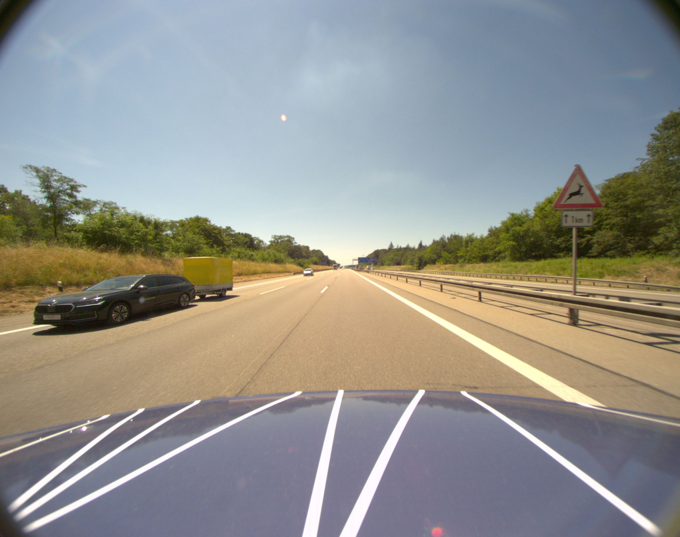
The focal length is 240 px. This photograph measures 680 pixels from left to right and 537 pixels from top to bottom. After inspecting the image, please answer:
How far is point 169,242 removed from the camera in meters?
29.5

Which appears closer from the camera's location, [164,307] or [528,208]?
[164,307]

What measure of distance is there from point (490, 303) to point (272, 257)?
5622 centimetres

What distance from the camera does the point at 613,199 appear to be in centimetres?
3760

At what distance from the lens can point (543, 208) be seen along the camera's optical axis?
47719 millimetres

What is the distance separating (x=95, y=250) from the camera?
61.4ft

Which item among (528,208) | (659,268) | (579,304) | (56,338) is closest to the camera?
(579,304)

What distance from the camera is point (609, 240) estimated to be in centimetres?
3516

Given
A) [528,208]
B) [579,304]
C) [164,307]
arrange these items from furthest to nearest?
[528,208] → [164,307] → [579,304]

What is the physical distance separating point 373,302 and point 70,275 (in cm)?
1685

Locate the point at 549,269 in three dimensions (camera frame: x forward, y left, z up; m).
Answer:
(31.26, -27.29, 0.22)

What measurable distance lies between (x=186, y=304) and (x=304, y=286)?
10854 millimetres

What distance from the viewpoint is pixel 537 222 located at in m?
45.5

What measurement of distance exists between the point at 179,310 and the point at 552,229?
56.8 metres

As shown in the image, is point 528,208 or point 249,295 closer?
point 249,295

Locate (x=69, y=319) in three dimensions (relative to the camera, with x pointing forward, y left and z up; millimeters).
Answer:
(6453, 7334, -1303)

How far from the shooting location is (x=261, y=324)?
23.7 feet

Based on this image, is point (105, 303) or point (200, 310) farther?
point (200, 310)

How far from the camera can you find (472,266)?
5243 centimetres

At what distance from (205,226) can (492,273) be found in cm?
4790

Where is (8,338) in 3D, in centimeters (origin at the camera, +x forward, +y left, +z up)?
(642, 893, -181)

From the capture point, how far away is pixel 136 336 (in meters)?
6.30

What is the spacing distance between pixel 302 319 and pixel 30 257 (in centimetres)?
1550
